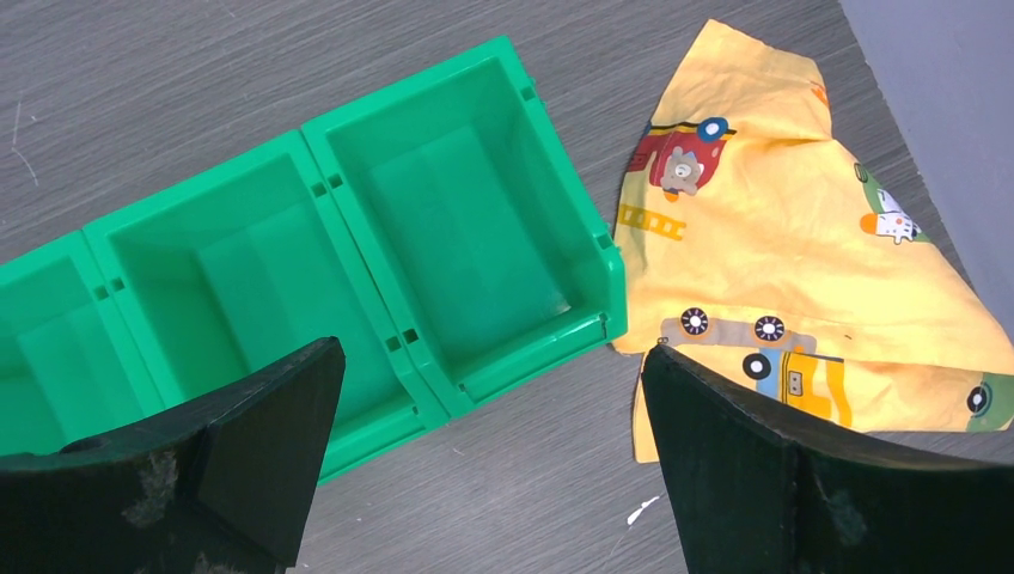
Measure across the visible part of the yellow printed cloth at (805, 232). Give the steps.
Physical size ≈ 21.6 cm
Opposite edges: (626, 173), (967, 286)
Size in pixels = √((967 − 626)² + (286 − 173)²) = 359 px
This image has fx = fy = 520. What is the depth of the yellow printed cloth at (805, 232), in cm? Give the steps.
Depth = focal length × physical size ÷ size in pixels = 520 × 21.6 ÷ 359 = 31.3 cm
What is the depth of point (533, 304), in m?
0.346
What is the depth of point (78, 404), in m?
0.326
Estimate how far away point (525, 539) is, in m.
0.340
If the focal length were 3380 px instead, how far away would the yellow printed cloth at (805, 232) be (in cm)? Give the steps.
Depth = focal length × physical size ÷ size in pixels = 3380 × 21.6 ÷ 359 = 203.4 cm
